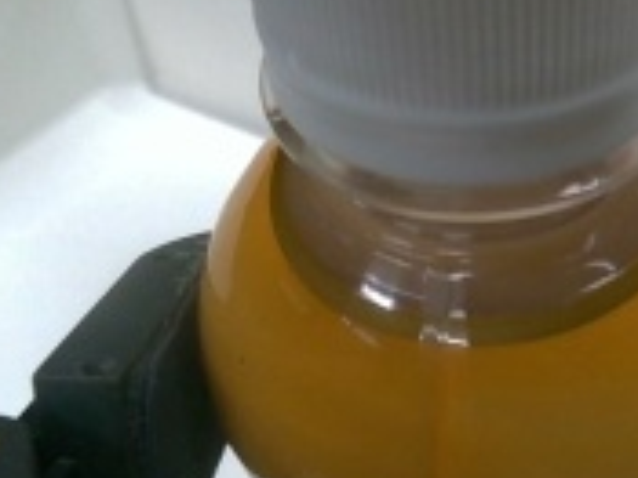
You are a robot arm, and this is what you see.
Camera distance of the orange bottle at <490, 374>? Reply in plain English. The depth of the orange bottle at <490, 374> is 0.065 m.
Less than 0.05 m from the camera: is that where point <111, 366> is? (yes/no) no
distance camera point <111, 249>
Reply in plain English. From the viewpoint of this photo, point <111, 249> is 0.283 m away.
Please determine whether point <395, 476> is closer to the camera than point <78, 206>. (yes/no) yes
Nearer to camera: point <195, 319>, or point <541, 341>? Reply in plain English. Checking point <195, 319> against point <541, 341>, the one with less depth is point <541, 341>.
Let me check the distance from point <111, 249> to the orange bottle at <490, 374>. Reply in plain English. The segment joining point <111, 249> and the orange bottle at <490, 374> has a length of 0.234 m.
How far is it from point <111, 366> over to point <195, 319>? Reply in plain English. Going straight from point <111, 366> to point <195, 319> covers 0.015 m.
